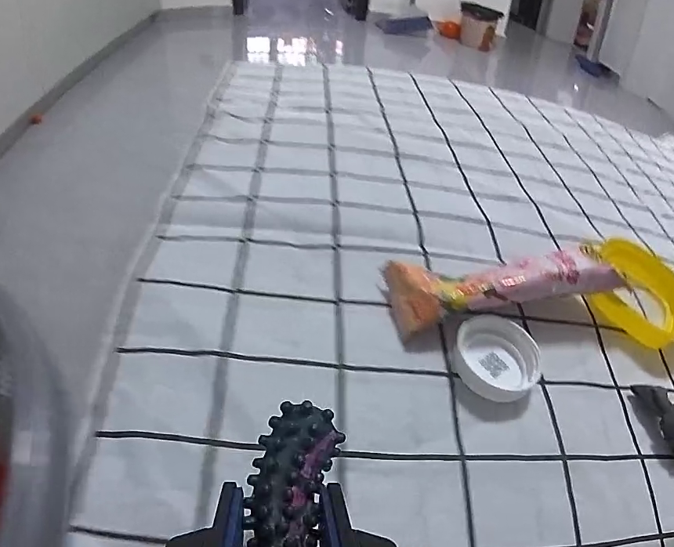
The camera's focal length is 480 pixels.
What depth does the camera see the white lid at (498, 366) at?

20.4 centimeters

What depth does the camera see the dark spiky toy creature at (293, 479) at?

11.1 centimeters

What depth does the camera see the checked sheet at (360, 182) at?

30.4 centimeters

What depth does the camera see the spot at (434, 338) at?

21.2 centimeters

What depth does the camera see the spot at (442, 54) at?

240.6 centimeters

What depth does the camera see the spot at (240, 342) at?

19.5 centimeters

